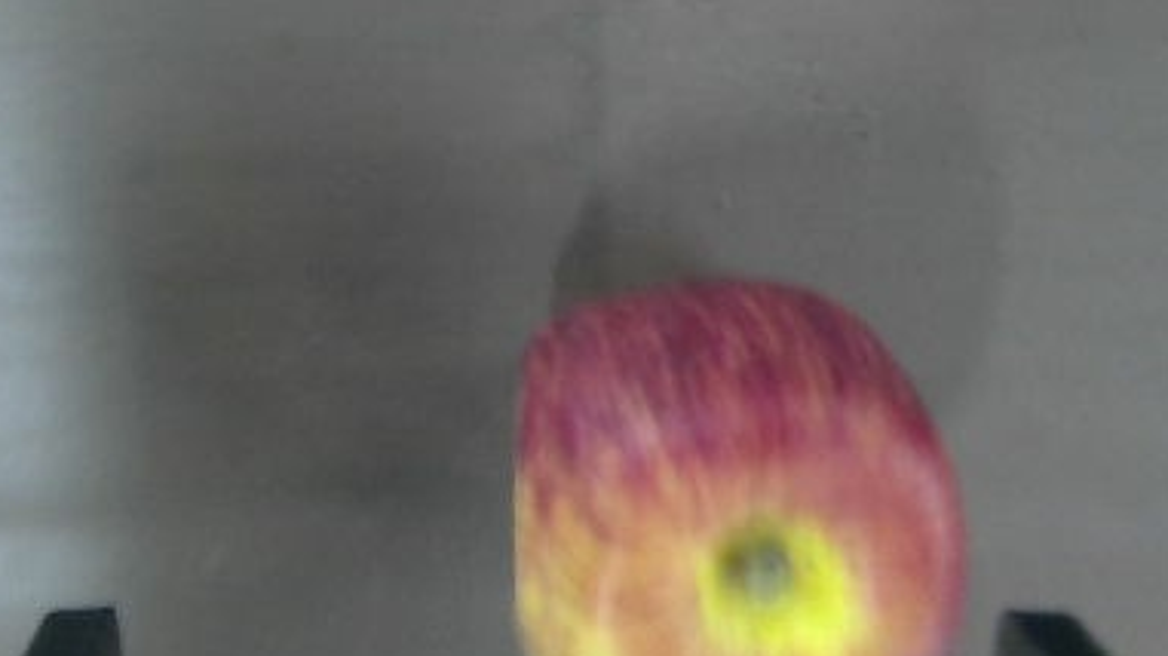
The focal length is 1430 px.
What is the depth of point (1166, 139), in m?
0.227
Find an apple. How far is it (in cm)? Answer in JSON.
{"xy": [740, 498], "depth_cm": 17.3}
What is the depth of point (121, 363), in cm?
23.8
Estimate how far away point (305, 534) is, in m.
0.244
